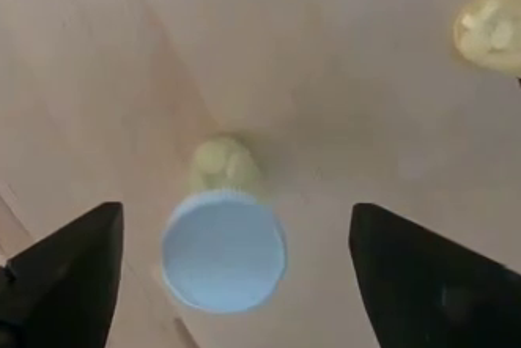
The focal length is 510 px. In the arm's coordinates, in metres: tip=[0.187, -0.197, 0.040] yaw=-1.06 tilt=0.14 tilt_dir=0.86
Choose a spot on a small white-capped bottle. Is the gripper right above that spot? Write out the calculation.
Small white-capped bottle: at (222, 244)
Where the gripper would land: (247, 228)
Error right in the image ≈ -0.005 m
Error up in the image ≈ -0.002 m
Image right, in the arm's axes = (cos(yaw), sin(yaw)) = (cos(-1.06), sin(-1.06)) = (0.489, -0.872)
Image up, in the arm's axes = (-sin(yaw), cos(yaw)) = (0.872, 0.489)
Move = error right × image right + error up × image up = -0.005 × (0.489, -0.872) + (-0.002) × (0.872, 0.489) = (-0.004, 0.003) m
New position = tip + move = (0.187, -0.197) + (-0.004, 0.003) = (0.183, -0.194) m
Distance to move = √((-0.004)² + 0.003²) = 0.005 m
Lined up (within 0.02 m)? 0.005 < 0.02, so yes
